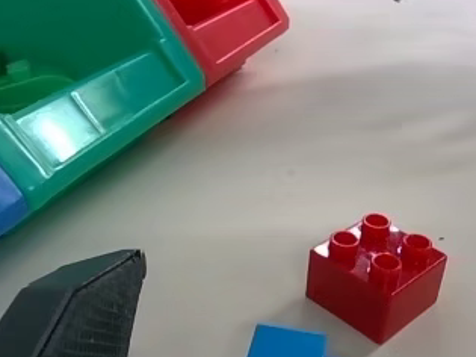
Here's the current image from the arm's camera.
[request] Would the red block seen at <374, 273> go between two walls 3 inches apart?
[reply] yes
